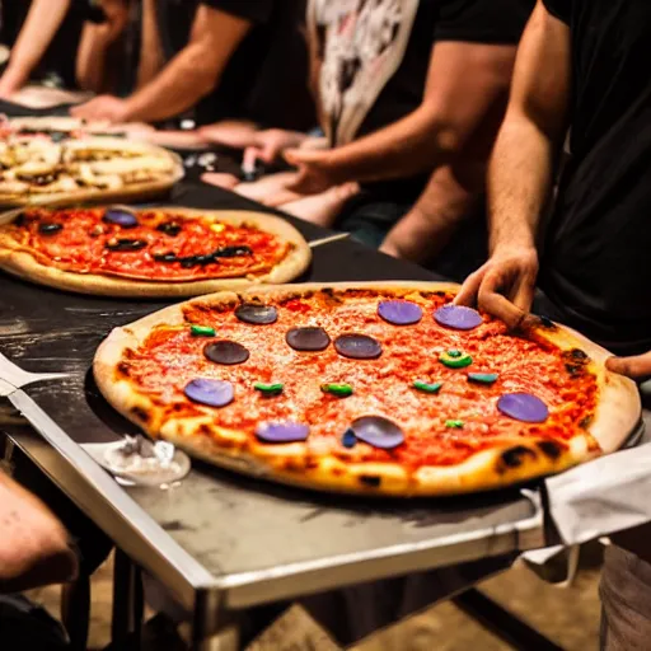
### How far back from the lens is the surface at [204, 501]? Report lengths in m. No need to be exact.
1.2 metres

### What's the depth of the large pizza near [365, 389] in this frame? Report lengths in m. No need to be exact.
1.3 metres

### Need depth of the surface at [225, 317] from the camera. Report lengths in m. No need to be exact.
1.4 metres

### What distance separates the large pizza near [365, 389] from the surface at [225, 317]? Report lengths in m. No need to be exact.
0.2 metres

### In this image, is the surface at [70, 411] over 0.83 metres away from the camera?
yep

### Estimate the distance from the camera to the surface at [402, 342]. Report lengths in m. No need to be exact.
1.4 metres

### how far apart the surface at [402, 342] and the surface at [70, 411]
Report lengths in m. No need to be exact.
0.3 metres

